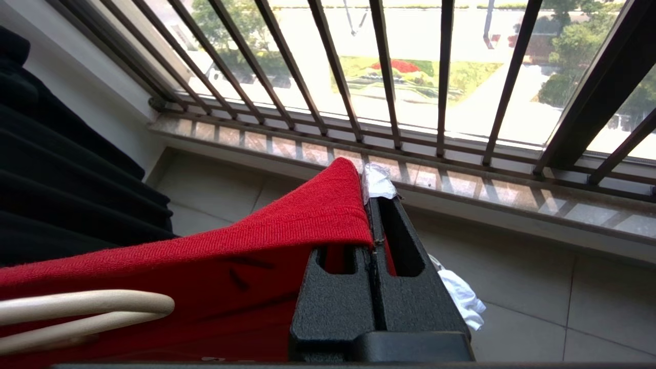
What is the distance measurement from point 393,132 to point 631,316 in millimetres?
876

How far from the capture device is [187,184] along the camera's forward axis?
1.715 metres

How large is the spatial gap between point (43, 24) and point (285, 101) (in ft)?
2.777

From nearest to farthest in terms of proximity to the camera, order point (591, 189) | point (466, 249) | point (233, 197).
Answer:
1. point (591, 189)
2. point (466, 249)
3. point (233, 197)

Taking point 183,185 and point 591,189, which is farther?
point 183,185

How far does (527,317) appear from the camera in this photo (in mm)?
1032

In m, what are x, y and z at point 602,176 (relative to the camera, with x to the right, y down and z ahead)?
(0.689, -0.023, 0.823)

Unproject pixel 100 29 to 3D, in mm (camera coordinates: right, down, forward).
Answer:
(-825, -560, 1173)

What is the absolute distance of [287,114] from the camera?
119.1 centimetres

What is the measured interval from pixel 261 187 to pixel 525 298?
3.722 ft

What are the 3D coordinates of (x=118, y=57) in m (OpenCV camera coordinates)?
(-0.846, -0.512, 1.306)

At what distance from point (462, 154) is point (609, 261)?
57.4cm

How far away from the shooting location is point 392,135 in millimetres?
1069

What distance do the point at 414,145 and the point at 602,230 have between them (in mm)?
544

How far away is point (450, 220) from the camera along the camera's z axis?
1.211 metres

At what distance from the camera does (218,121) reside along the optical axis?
1.391m

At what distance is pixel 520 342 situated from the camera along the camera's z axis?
3.330ft

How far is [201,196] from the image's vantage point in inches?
65.40

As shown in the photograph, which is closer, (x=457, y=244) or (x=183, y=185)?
(x=457, y=244)

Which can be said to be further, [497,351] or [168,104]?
[168,104]

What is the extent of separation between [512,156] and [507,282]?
17.19 inches

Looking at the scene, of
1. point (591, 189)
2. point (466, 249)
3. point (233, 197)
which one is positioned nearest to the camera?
point (591, 189)

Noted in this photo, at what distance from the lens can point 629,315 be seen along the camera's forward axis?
0.951m
